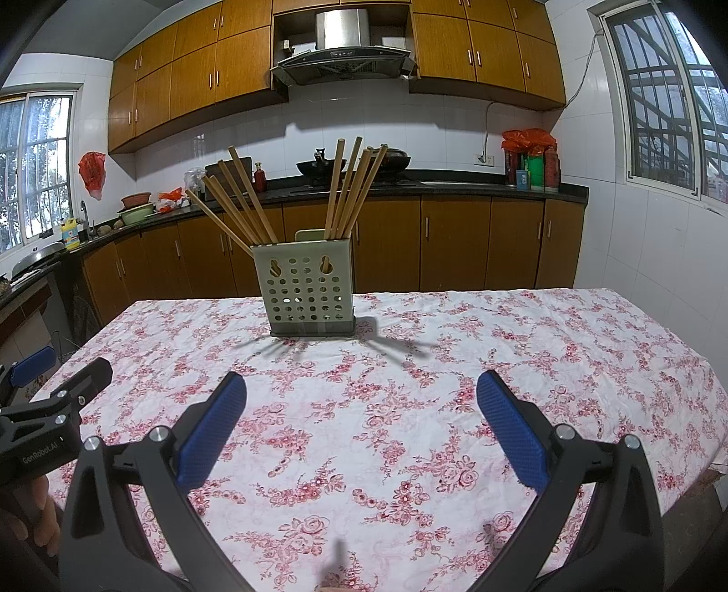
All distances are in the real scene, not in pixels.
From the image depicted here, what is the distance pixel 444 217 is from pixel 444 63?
103.8cm

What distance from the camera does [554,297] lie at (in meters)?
0.49

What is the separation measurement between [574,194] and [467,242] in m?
0.97

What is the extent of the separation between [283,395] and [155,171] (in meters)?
2.67

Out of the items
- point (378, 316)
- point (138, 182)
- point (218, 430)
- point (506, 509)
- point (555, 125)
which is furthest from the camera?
point (138, 182)

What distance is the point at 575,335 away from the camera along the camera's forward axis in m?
0.36

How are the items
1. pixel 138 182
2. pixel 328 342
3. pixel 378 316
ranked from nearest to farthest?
pixel 328 342 → pixel 378 316 → pixel 138 182

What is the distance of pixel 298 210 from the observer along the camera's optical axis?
1.46 metres

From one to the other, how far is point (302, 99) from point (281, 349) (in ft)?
6.63

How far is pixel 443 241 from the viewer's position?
151.7cm

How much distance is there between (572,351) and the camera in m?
0.32

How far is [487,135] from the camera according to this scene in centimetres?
171.5

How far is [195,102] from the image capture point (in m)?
1.32

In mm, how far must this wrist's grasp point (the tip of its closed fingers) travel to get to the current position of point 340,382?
199

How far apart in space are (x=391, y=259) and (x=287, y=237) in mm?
604

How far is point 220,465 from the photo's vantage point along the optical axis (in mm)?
203

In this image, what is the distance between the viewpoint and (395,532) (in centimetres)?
15.2

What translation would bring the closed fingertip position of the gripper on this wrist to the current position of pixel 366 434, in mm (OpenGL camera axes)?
(3, -95, -116)

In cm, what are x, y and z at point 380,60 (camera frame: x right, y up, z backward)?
(11.2, 144.4, -125.6)

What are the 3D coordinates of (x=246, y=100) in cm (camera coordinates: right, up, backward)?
(-79.6, 135.1, -145.8)

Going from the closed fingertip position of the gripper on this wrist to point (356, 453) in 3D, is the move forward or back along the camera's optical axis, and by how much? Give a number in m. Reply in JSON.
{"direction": "forward", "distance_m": 0.096}

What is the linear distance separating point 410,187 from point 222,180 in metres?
1.45

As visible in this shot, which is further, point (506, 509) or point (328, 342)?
point (328, 342)

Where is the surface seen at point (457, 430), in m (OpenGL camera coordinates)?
(0.093, -0.130, -0.240)

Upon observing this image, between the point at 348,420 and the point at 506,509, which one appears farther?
the point at 348,420

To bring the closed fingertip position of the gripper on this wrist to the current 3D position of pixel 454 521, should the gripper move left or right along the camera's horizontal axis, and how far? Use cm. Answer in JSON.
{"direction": "right", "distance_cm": 7.0}

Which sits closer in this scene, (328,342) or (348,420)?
(348,420)
